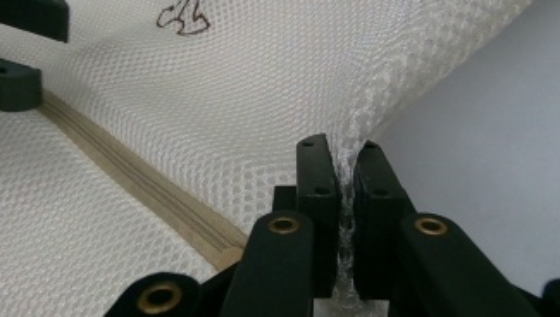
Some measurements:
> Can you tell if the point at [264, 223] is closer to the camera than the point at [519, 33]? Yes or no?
yes
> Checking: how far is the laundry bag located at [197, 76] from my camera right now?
approximately 20 cm
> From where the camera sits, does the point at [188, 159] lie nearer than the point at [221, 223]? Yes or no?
no
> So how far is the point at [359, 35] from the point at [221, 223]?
approximately 11 cm
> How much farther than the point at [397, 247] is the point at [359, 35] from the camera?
approximately 11 cm
